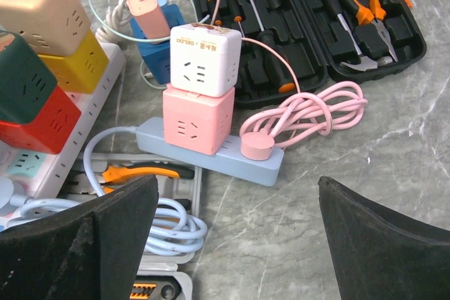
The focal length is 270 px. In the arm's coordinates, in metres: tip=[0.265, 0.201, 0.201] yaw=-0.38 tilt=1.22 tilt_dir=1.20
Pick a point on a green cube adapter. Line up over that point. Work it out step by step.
Green cube adapter: pixel (15, 79)
Going straight down, the gripper lands at: (247, 217)
Offset right in the picture ≈ -0.185 m
Offset up in the picture ≈ 0.093 m
Picture right, in the arm's axes = (cos(yaw), sin(yaw)) = (cos(-0.38), sin(-0.38)) = (0.929, -0.371)
Picture up, in the arm's axes = (-sin(yaw), cos(yaw)) = (0.371, 0.929)
Move = offset right × picture right + offset up × picture up = -0.185 × (0.929, -0.371) + 0.093 × (0.371, 0.929) = (-0.137, 0.155) m
Target = tip + move = (0.265, 0.201) + (-0.137, 0.155) = (0.128, 0.356) m
Distance to move = √((-0.137)² + 0.155²) = 0.207 m
Lined up to begin with (within 0.02 m)? 0.207 ≥ 0.02, so no
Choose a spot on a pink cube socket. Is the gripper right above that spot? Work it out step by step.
Pink cube socket: pixel (196, 114)
Going straight down, the gripper lands at: (247, 217)
Offset right in the picture ≈ -0.048 m
Offset up in the picture ≈ 0.090 m
Picture right, in the arm's axes = (cos(yaw), sin(yaw)) = (cos(-0.38), sin(-0.38)) = (0.929, -0.371)
Picture up, in the arm's axes = (-sin(yaw), cos(yaw)) = (0.371, 0.929)
Move = offset right × picture right + offset up × picture up = -0.048 × (0.929, -0.371) + 0.090 × (0.371, 0.929) = (-0.011, 0.101) m
Target = tip + move = (0.265, 0.201) + (-0.011, 0.101) = (0.254, 0.302) m
Distance to move = √((-0.011)² + 0.101²) = 0.102 m
Lined up (within 0.02 m)? 0.102 ≥ 0.02, so no
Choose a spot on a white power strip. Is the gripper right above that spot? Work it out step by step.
White power strip: pixel (41, 177)
Going straight down, the gripper lands at: (247, 217)
Offset right in the picture ≈ -0.214 m
Offset up in the picture ≈ 0.033 m
Picture right, in the arm's axes = (cos(yaw), sin(yaw)) = (cos(-0.38), sin(-0.38)) = (0.929, -0.371)
Picture up, in the arm's axes = (-sin(yaw), cos(yaw)) = (0.371, 0.929)
Move = offset right × picture right + offset up × picture up = -0.214 × (0.929, -0.371) + 0.033 × (0.371, 0.929) = (-0.187, 0.110) m
Target = tip + move = (0.265, 0.201) + (-0.187, 0.110) = (0.078, 0.311) m
Distance to move = √((-0.187)² + 0.110²) = 0.217 m
Lined up (within 0.02 m)? 0.217 ≥ 0.02, so no
